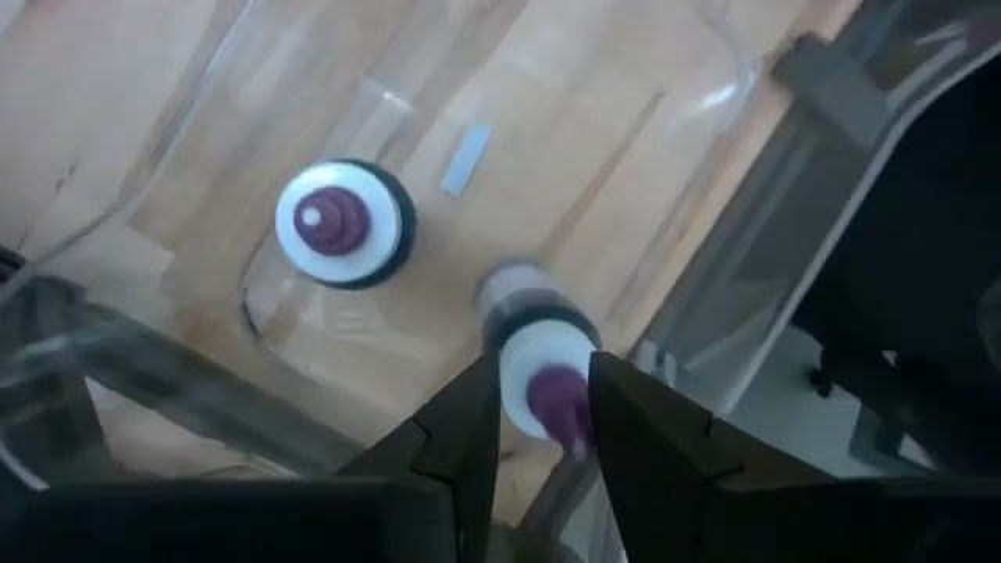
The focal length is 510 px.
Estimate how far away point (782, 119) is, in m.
0.237
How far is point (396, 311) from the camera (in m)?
0.218
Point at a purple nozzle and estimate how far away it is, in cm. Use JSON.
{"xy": [332, 211], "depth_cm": 11.1}
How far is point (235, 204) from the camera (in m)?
0.204
